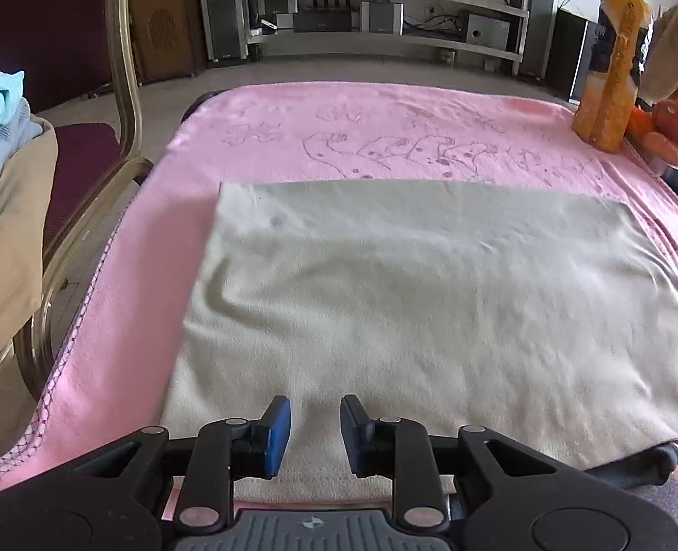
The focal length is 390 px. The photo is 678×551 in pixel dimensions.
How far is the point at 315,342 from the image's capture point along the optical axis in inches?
8.33

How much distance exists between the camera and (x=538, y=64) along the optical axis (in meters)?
1.965

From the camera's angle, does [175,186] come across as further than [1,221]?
Yes

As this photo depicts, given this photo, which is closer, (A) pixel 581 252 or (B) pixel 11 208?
(B) pixel 11 208

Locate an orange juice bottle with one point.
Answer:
(613,63)

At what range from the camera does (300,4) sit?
6.145 ft

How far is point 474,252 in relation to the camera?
26.1 centimetres

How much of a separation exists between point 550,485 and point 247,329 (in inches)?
7.23

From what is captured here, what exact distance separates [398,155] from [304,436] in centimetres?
29.9

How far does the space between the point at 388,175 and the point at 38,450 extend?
1.152 ft

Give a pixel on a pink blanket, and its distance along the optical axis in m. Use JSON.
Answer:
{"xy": [363, 120], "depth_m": 0.444}

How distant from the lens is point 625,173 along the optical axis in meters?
0.419

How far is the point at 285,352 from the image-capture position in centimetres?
20.8

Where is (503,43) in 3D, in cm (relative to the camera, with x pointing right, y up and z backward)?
(102.4, 145.2, -190.3)

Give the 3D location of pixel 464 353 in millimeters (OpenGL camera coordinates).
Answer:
(72, -43, -208)

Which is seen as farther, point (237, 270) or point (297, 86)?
point (297, 86)

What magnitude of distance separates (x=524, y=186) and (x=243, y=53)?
2.193m

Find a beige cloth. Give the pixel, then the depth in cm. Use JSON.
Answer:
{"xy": [414, 301], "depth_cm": 22.8}

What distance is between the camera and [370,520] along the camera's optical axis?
0.187 feet

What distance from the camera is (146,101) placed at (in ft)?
5.498
